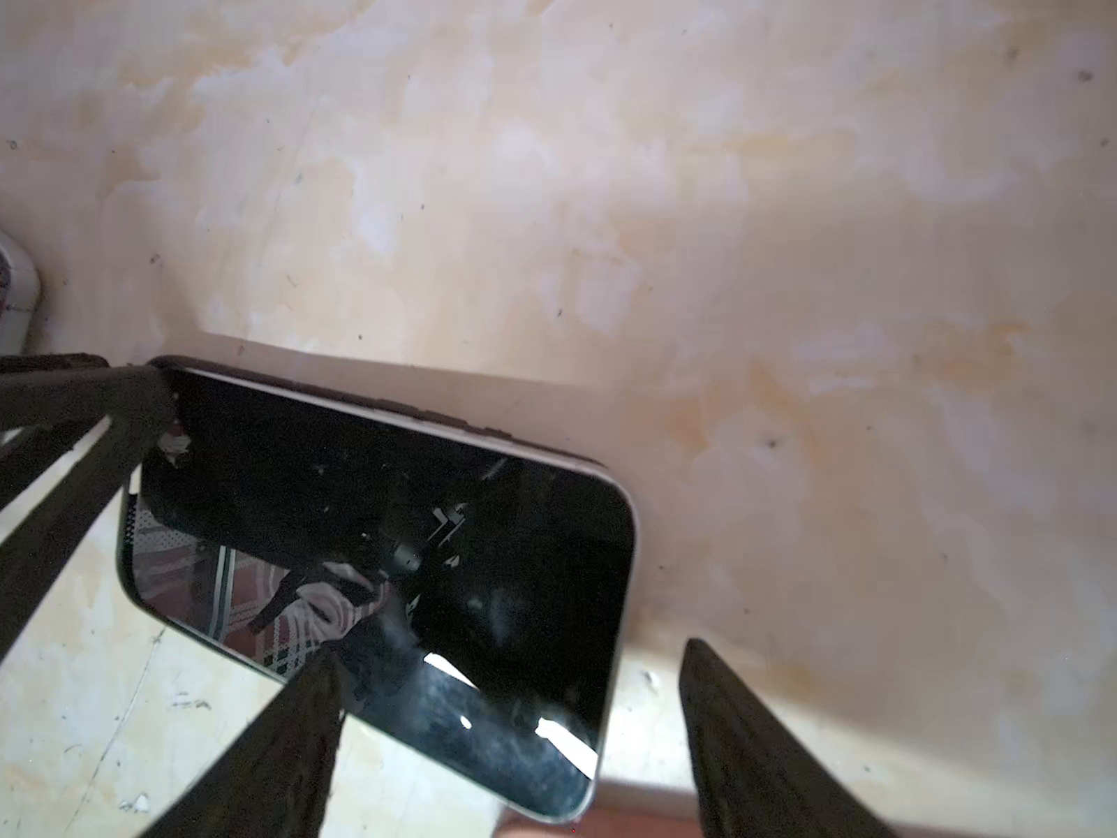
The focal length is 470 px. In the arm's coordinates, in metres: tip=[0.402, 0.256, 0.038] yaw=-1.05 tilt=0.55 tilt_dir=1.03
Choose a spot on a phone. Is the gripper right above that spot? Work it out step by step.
Phone: at (364, 528)
Spot straight below the gripper: (520, 639)
Gap right in the picture ≈ -0.042 m
Gap up in the picture ≈ 0.022 m
Picture right, in the arm's axes = (cos(yaw), sin(yaw)) = (cos(-1.05), sin(-1.05)) = (0.498, -0.867)
Picture up, in the arm's axes = (-sin(yaw), cos(yaw)) = (0.867, 0.498)
Move = gap right × picture right + gap up × picture up = -0.042 × (0.498, -0.867) + 0.022 × (0.867, 0.498) = (-0.002, 0.047) m
New position = tip + move = (0.402, 0.256) + (-0.002, 0.047) = (0.400, 0.303) m
Length of the move = √((-0.002)² + 0.047²) = 0.047 m
Lined up (within 0.02 m)? 0.047 ≥ 0.02, so no
